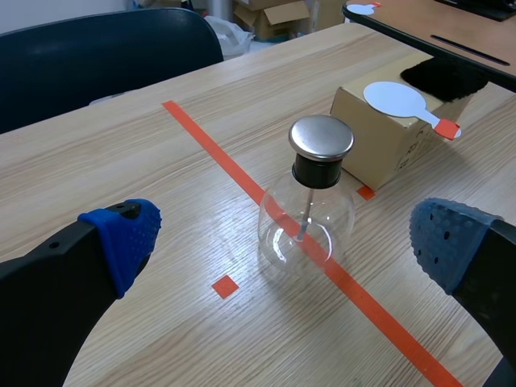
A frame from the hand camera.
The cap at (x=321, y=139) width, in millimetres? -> About 48 mm, judging by the image.
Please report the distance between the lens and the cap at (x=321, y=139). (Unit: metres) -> Somewhere near 0.234 m.
